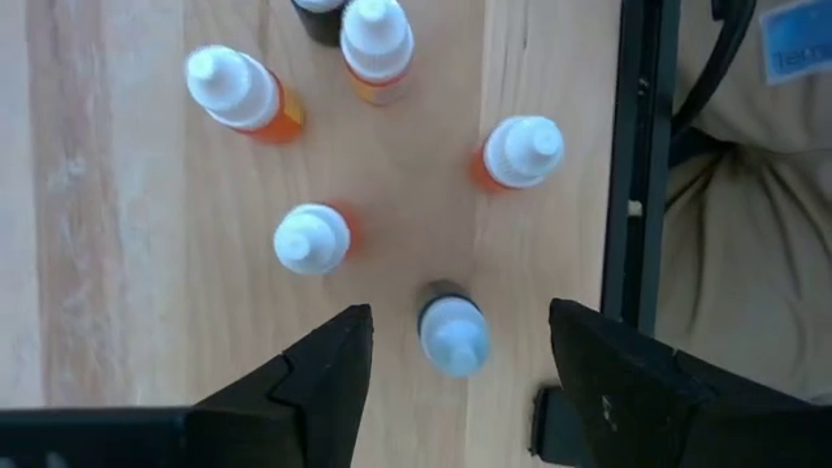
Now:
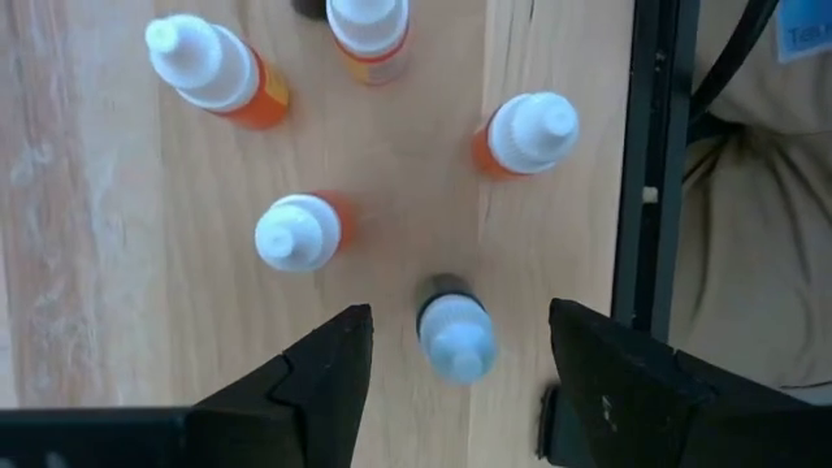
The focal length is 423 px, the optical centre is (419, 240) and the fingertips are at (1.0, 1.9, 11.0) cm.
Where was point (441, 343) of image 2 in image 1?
[440, 341]
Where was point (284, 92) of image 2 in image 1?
[299, 112]
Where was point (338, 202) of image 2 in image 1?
[347, 211]
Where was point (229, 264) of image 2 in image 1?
[244, 267]
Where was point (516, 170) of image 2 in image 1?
[509, 185]
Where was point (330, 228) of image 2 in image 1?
[341, 234]
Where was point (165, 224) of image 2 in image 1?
[186, 230]
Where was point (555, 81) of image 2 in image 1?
[546, 103]
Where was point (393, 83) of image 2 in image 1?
[398, 105]
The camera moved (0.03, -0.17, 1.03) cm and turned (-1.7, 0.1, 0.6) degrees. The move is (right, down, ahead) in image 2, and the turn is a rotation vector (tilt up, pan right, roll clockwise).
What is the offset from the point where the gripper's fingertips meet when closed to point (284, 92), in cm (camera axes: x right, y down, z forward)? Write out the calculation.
In image 1: (299, 112)
Lens distortion: small
Without the rotation = (299, 112) rotated by (1.7, -0.1, -0.6) degrees = (296, 99)
Shift in x = 296 − 284 = 12 px
Pixels from centre = 296 − 419 = -123 px
Depth = (focal length × move right − pixels from centre × move ahead) / shift = (423 × 0.03 − (-123) × 1.03) / 12 = (12.69 − (-126.69)) / 12 = 139.38 / 12 = 11.6 cm
Right of the camera = (x − centre x) × depth / focal length = (284 − 419) × 11.6 / 423 = -3.7 cm
Down from the camera = (y − centre y) × depth / focal length = (92 − 240) × 11.6 / 423 = -4.1 cm
From the fingertips = (right, down, depth) − fingertips = (-3.7, -4.1, 11.6) − (1.0, 1.9, 11.0) = (-4.7, -6.0, 0.6) cm
Would closing now pinch that exact spot? no
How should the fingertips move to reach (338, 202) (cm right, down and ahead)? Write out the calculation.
In image 1: (347, 211)
Lens distortion: small
Without the rotation = (347, 211) rotated by (1.7, -0.1, -0.6) degrees = (346, 199)
Shift in x = 346 − 338 = 8 px, too small to triangulate
Depth ≈ 12.3 cm
Right of the camera = (x − centre x) × depth / focal length = (338 − 419) × 12.3 / 423 = -2.4 cm
Down from the camera = (y − centre y) × depth / focal length = (202 − 240) × 12.3 / 423 = -1.1 cm
From the fingertips = (right, down, depth) − fingertips = (-2.4, -1.1, 12.3) − (1.0, 1.9, 11.0) = (-3.4, -3.0, 1.3) cm
Would closing now pinch that exact spot? no
